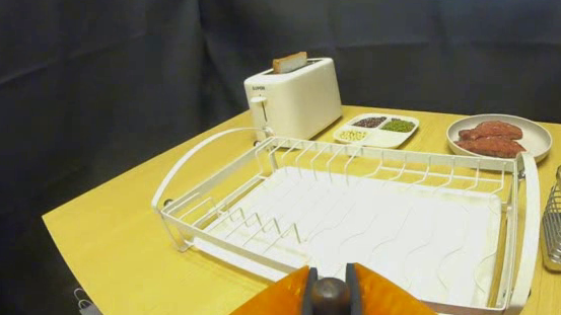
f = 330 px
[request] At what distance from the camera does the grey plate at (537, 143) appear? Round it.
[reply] 48 cm
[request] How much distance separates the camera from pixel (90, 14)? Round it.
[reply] 84 cm
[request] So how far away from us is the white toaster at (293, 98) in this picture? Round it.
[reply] 63 cm
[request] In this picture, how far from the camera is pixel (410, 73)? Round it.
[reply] 77 cm
